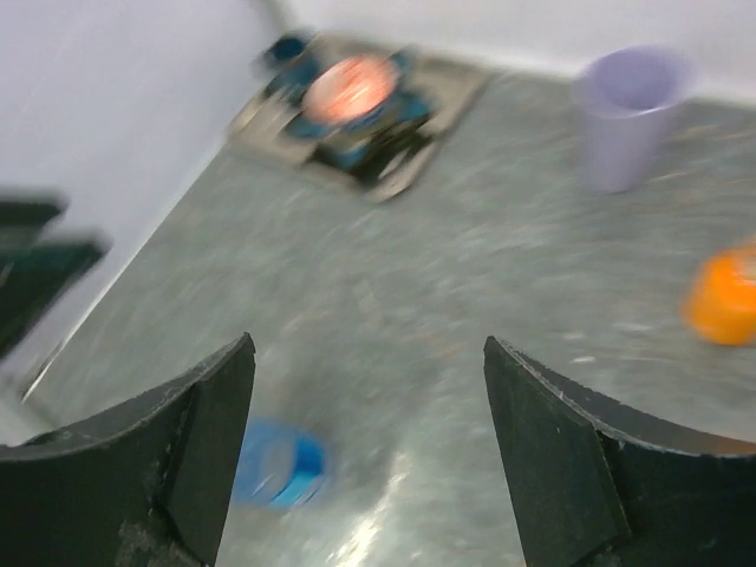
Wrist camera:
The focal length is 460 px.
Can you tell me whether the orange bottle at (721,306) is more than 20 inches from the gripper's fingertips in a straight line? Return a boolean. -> False
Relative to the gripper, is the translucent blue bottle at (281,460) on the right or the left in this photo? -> left
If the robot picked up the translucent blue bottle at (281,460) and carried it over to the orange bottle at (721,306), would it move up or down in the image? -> up
